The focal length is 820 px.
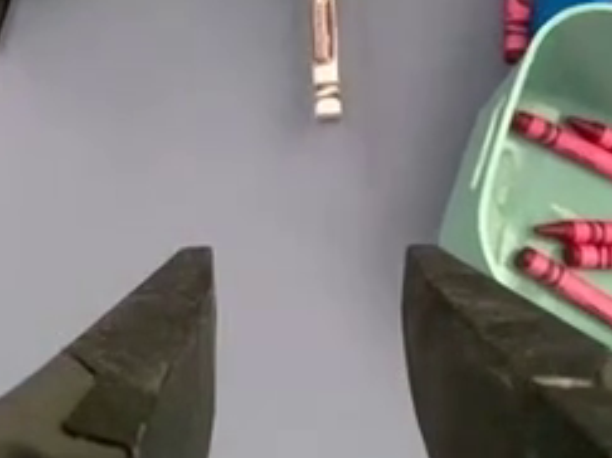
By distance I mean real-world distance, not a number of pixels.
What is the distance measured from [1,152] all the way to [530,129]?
0.187 metres

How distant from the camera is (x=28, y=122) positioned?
0.905ft

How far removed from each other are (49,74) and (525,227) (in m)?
0.177

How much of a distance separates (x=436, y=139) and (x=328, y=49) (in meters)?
0.056

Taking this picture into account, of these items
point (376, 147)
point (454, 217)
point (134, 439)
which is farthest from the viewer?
point (376, 147)

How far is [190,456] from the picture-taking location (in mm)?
85

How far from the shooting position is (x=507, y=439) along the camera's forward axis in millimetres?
81

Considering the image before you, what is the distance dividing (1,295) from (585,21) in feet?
0.679

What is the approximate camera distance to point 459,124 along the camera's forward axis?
30.7cm

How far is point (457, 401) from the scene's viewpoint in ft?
0.304

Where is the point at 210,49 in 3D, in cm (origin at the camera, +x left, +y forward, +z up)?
(3.5, 29.3, 6.5)

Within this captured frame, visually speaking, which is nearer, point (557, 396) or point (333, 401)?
point (557, 396)

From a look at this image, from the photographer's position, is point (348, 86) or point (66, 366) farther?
point (348, 86)

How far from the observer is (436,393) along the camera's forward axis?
99mm

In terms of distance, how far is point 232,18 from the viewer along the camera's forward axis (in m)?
0.296

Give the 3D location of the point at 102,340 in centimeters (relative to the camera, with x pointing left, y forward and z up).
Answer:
(1.9, 7.7, -1.0)

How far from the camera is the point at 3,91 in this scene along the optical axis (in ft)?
0.904

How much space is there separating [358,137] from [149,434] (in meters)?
0.242

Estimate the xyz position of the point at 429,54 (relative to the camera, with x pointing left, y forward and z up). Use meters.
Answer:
(-0.046, 0.310, 0.066)

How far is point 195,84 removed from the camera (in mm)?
290

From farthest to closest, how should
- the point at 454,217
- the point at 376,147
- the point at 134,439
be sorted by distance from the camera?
the point at 376,147, the point at 454,217, the point at 134,439

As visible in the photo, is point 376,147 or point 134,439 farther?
point 376,147
